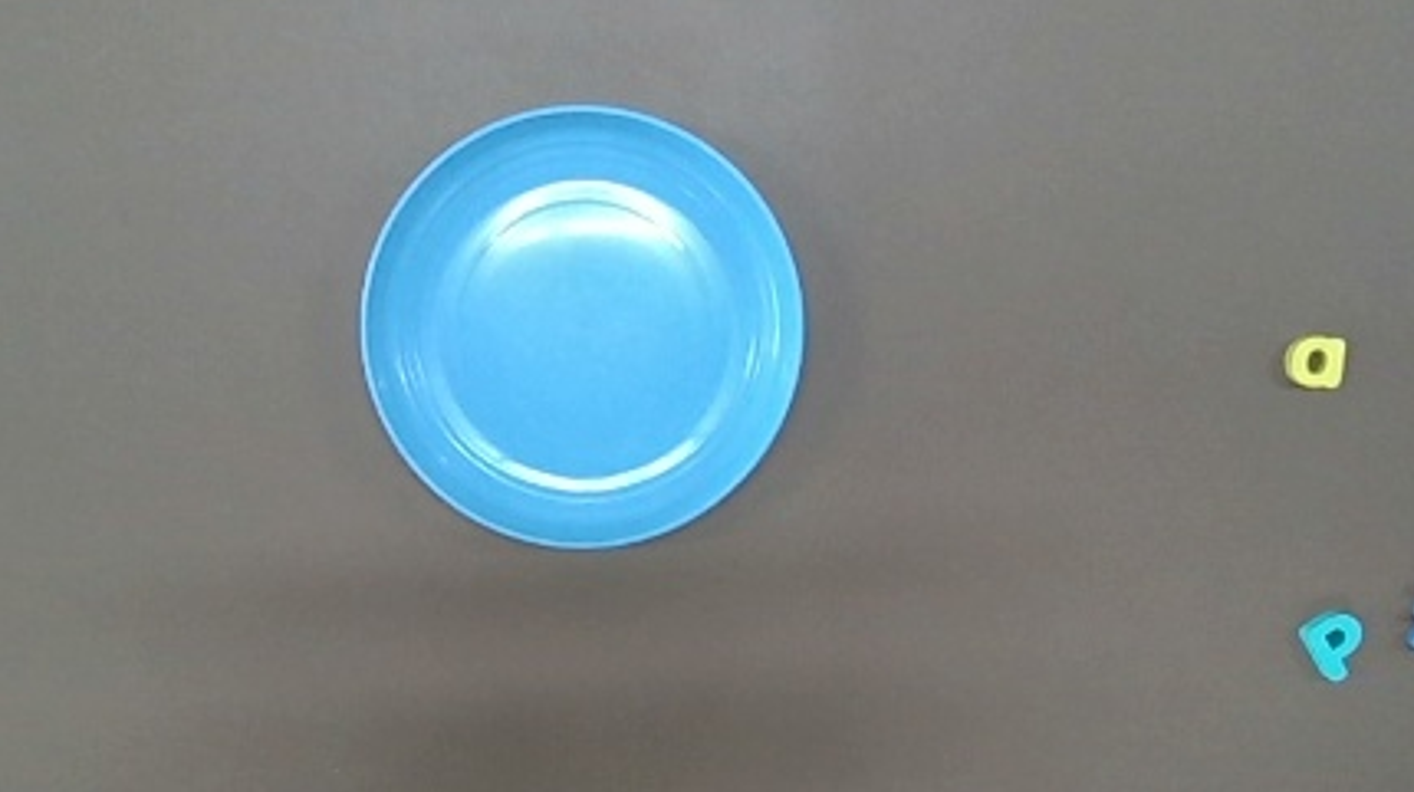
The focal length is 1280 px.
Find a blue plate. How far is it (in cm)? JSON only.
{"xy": [580, 280], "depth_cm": 58.2}
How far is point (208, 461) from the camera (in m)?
0.596
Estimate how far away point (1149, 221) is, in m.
0.590
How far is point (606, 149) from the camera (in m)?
0.569
